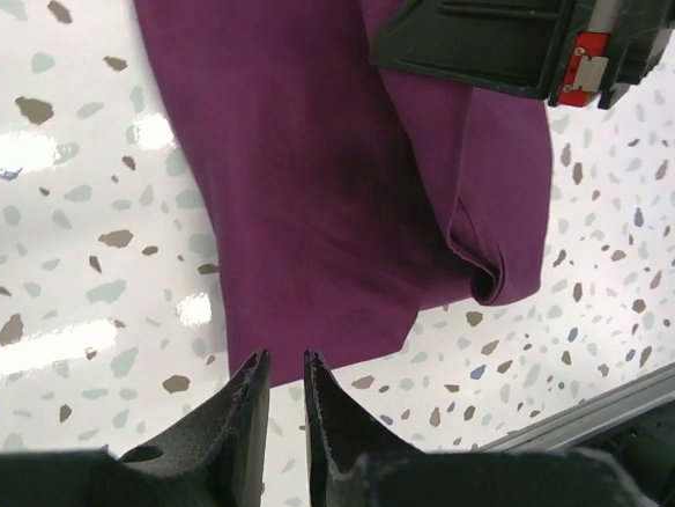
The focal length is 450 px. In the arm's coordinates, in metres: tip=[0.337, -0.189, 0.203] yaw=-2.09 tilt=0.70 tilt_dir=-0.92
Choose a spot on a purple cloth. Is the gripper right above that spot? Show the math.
Purple cloth: pixel (376, 196)
Going straight down, the gripper lands at: (224, 275)
Gap right in the image ≈ 0.109 m
Gap up in the image ≈ 0.049 m
Image right, in the arm's axes = (cos(yaw), sin(yaw)) = (cos(-2.09), sin(-2.09)) = (-0.496, -0.868)
Image up, in the arm's axes = (-sin(yaw), cos(yaw)) = (0.868, -0.496)
Move = gap right × image right + gap up × image up = 0.109 × (-0.496, -0.868) + 0.049 × (0.868, -0.496) = (-0.012, -0.119) m
Goal = tip + move = (0.337, -0.189) + (-0.012, -0.119) = (0.325, -0.308) m
Length of the move = √((-0.012)² + (-0.119)²) = 0.120 m
Lined up (within 0.02 m)? 0.120 ≥ 0.02, so no
